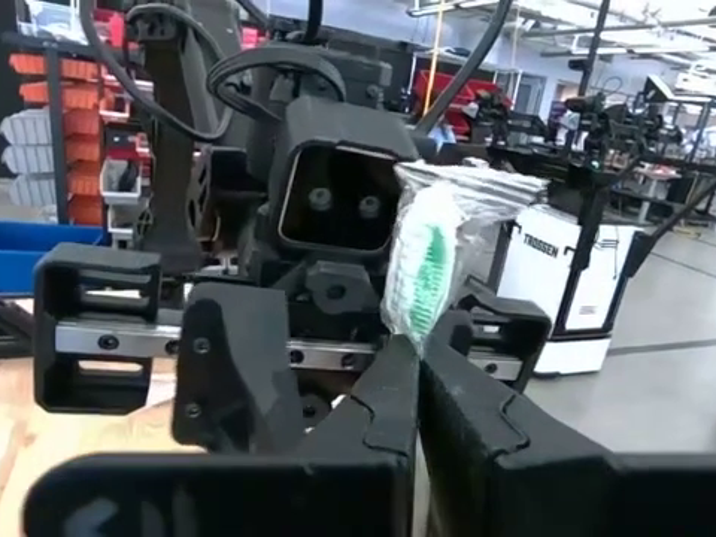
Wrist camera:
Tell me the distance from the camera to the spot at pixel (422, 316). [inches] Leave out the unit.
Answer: 4.1
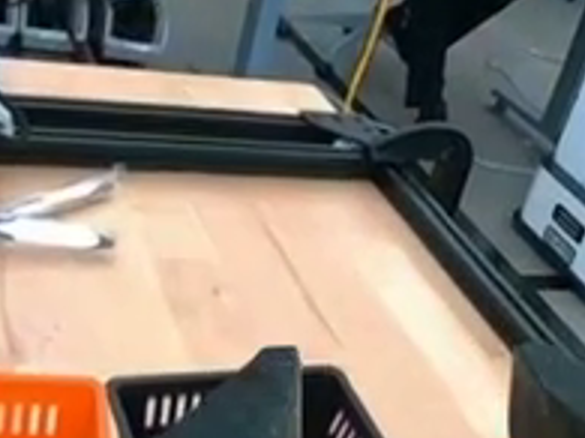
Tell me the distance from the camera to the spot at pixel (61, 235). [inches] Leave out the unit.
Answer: 23.0
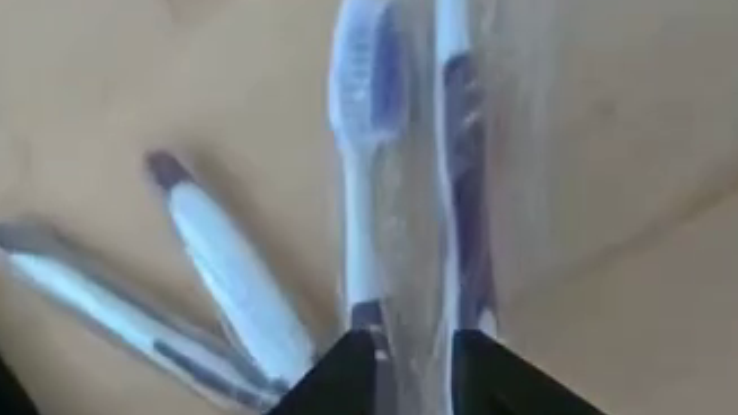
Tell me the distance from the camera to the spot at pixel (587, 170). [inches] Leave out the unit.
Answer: 5.8
